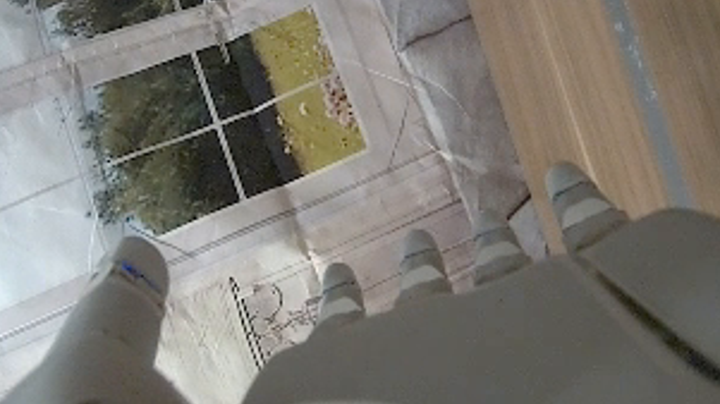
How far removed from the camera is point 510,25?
0.418m

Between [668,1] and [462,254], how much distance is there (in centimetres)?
32.2

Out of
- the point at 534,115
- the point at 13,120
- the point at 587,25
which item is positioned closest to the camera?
the point at 587,25

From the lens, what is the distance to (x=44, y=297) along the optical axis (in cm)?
47.7

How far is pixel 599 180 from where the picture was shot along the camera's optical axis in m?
0.349

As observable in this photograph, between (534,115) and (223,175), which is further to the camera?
(223,175)

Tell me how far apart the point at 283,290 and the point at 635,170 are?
0.309 meters

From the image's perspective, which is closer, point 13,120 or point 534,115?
point 534,115

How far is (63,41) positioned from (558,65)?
44.6 cm

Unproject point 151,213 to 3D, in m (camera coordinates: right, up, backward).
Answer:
(-0.193, -0.009, -0.485)

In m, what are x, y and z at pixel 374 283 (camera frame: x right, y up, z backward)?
(0.012, -0.068, -0.499)

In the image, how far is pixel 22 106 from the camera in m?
0.482

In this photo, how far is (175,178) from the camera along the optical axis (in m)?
0.492

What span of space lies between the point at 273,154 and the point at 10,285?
0.263 m

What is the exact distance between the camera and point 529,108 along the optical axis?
439mm

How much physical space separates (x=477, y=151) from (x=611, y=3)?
26.4 cm

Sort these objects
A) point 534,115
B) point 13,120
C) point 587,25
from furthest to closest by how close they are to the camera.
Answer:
point 13,120, point 534,115, point 587,25

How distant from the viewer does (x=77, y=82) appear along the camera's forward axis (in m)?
0.491

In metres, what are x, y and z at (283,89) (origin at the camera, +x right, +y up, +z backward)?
(-0.076, 0.102, -0.513)

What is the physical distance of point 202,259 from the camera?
488 mm

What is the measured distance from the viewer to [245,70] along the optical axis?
0.515 metres

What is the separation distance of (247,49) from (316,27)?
72 millimetres

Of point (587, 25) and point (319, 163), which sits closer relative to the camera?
point (587, 25)
